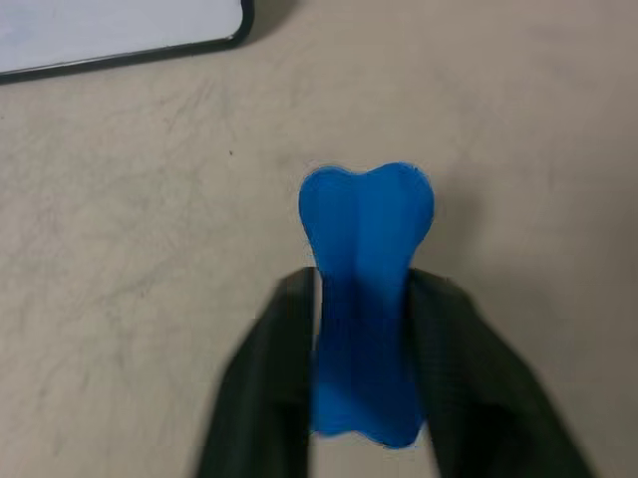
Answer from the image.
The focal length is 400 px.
Any idea how far the surface at x=517, y=224 is from the eraser at x=366, y=239? 2.7 inches
Camera-to-eraser at x=366, y=239 range? 3.6 inches
what's the real distance the surface at x=28, y=403 to the surface at x=53, y=255 2.0 inches
How distant is the surface at x=81, y=184 from the surface at x=368, y=97? 4.4 inches
Give me the range from the camera to the surface at x=28, y=403. 5.1 inches
what is distance of the surface at x=382, y=339 to the camera 3.5 inches
